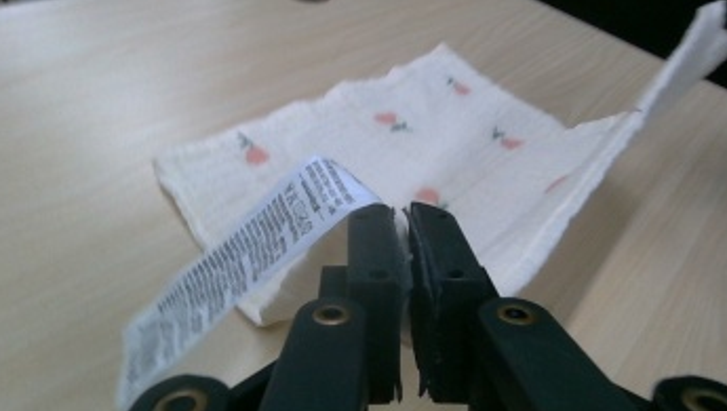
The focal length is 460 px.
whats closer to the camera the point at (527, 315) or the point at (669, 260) point at (527, 315)
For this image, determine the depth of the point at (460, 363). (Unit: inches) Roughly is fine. 3
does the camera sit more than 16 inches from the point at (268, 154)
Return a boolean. false
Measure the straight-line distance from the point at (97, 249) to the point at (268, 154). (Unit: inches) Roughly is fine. 4
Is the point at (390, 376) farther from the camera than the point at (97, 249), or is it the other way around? point at (97, 249)
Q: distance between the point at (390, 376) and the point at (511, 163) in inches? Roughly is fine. 11
